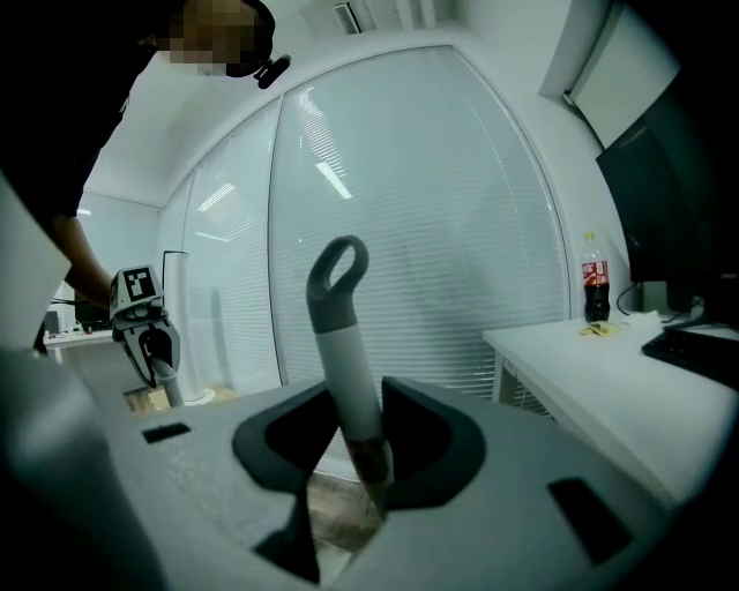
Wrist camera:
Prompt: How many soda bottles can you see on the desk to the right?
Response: Just one

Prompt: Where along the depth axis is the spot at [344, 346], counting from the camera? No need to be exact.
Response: 0.08m

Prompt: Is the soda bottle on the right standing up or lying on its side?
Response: Standing upright

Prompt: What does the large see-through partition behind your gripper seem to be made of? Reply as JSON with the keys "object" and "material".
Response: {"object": "partition", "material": "glass"}

